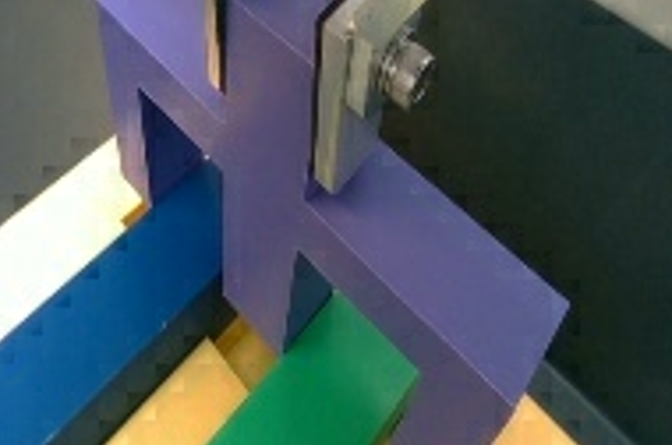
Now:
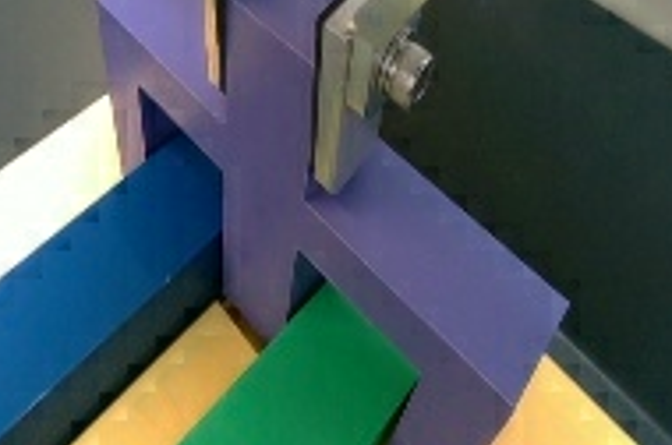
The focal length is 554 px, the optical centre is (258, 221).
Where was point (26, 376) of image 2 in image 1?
[36, 418]
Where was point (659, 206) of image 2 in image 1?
[619, 236]
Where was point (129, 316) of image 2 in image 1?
[127, 360]
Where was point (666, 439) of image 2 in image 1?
out of view
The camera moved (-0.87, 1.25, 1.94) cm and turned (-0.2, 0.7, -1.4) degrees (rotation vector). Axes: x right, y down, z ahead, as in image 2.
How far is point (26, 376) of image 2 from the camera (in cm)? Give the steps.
Same point in image 1: (36, 418)
Lens distortion: small, but non-square pixels can throw off triangulation
Depth ≈ 16.4 cm
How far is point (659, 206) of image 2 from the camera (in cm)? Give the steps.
Same point in image 1: (619, 236)
Lens distortion: small
With the camera's turn undone = (619, 236) rotated by (0.2, -0.7, 1.4) degrees = (609, 243)
Disparity in x = 609 − 659 = -50 px
Pixels from centre = 609 − 258 = 351 px
Depth = (focal length × move right − pixels from centre × move ahead) / disparity = (554 × (-0.87) − 351 × 1.94) / (-50) = (-481.98 − 680.94) / (-50) = -1162.92 / (-50) = 23.3 cm
